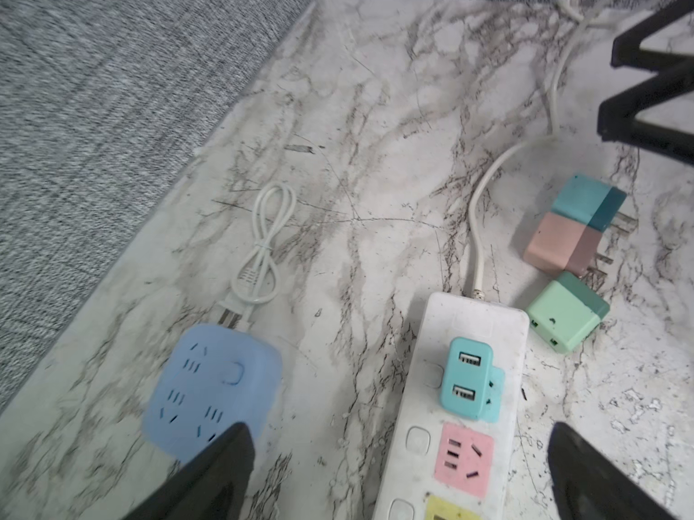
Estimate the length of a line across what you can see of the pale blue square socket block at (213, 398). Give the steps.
Real size ~ 9.5 cm
Edges: (160, 375), (266, 422)
Apparent size = sqrt((266 - 160)**2 + (422 - 375)**2) = 116 px
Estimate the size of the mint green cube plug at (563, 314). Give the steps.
Real size ~ 4.7 cm
Edges: (542, 338), (588, 288)
Apparent size = sqrt((588 - 542)**2 + (338 - 288)**2) = 68 px
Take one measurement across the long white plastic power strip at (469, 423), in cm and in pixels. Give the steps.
Real size ~ 7.5 cm
Edges: (399, 410), (515, 433)
Apparent size = sqrt((515 - 399)**2 + (433 - 410)**2) = 118 px
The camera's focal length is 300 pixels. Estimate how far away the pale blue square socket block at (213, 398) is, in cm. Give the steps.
Depth = focal length * real size / apparent size = 300 * 9.5 / 116 = 24.6 cm
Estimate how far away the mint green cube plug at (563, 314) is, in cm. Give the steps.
Depth = focal length * real size / apparent size = 300 * 4.7 / 68 = 20.7 cm
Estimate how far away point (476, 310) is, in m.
0.227
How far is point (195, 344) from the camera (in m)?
0.258
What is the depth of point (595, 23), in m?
0.348
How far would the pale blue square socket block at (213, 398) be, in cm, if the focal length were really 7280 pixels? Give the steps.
Depth = focal length * real size / apparent size = 7280 * 9.5 / 116 = 596.2 cm
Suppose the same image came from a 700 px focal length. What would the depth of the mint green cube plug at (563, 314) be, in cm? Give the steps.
Depth = focal length * real size / apparent size = 700 * 4.7 / 68 = 48.4 cm
